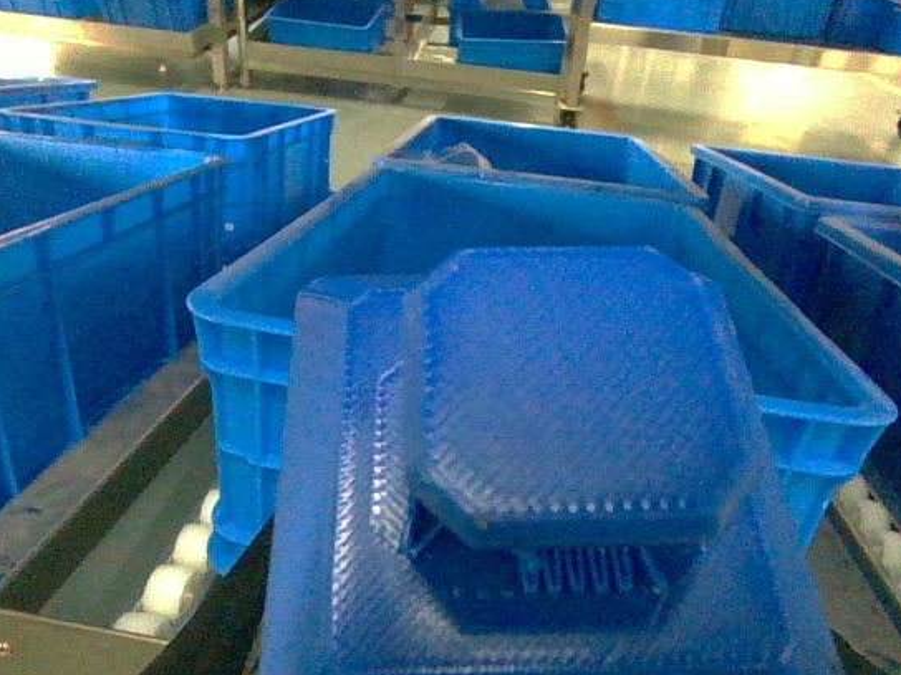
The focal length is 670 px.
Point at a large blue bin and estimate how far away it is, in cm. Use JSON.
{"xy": [646, 169], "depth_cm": 90.6}
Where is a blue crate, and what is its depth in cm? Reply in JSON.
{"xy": [50, 255], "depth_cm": 39.9}
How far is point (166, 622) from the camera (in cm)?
36.9
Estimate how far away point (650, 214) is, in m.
0.662
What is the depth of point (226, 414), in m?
0.328
